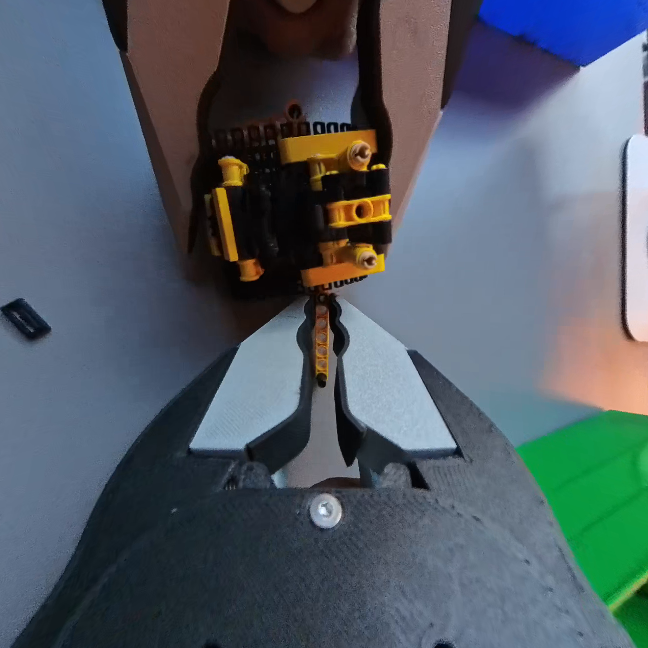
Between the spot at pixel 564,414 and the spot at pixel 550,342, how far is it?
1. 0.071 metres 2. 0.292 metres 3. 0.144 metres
1
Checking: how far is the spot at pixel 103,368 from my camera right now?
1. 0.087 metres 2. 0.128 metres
2
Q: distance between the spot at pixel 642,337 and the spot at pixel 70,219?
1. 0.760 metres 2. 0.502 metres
2
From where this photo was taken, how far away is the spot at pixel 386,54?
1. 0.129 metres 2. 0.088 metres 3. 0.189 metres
2
